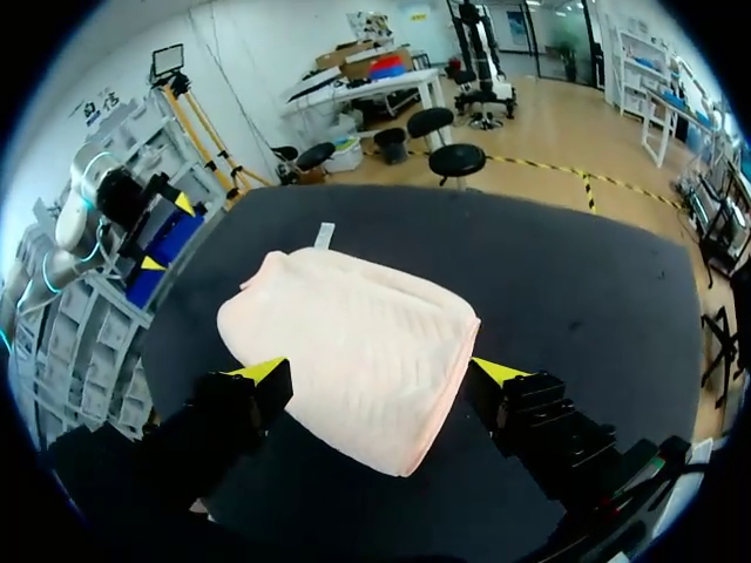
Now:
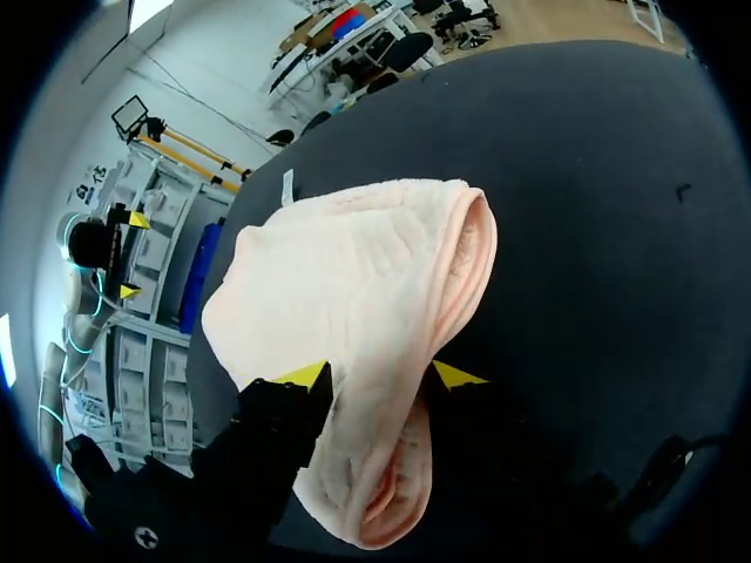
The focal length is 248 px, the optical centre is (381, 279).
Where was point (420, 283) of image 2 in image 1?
[439, 345]
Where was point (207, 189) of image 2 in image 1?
[197, 169]
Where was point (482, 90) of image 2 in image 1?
[489, 232]
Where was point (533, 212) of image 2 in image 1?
[493, 322]
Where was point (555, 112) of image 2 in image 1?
[526, 266]
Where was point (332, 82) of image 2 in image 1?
[344, 113]
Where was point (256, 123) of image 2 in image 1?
[264, 125]
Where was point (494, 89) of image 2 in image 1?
[497, 234]
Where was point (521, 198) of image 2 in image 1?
[489, 313]
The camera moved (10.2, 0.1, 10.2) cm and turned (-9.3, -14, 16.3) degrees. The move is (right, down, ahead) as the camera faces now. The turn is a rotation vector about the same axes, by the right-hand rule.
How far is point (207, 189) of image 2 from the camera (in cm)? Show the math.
In image 1: (197, 169)
Lens distortion: too large to triangulate
Estimated depth ≈ 151.5 cm
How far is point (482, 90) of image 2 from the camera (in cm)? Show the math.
In image 1: (489, 232)
Lens distortion: too large to triangulate
Estimated depth ≈ 15.5 cm
